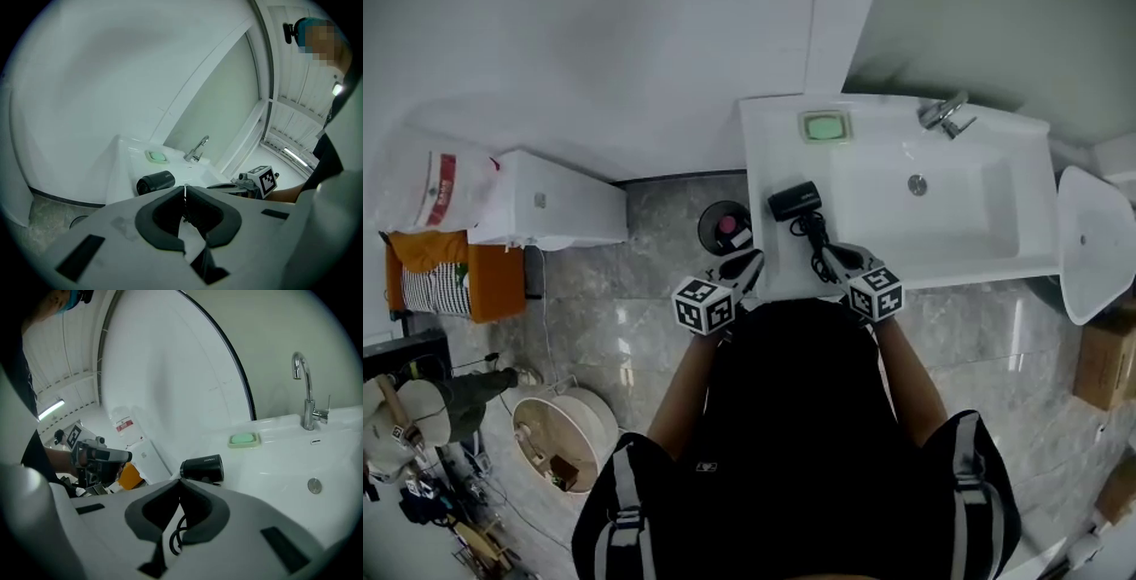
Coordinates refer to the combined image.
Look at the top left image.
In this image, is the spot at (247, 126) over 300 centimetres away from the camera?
No.
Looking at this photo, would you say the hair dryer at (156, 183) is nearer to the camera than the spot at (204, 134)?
Yes.
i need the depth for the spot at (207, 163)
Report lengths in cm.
105.1 centimetres.
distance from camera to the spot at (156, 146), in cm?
50.3 centimetres.
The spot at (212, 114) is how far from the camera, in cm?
86.7 centimetres.
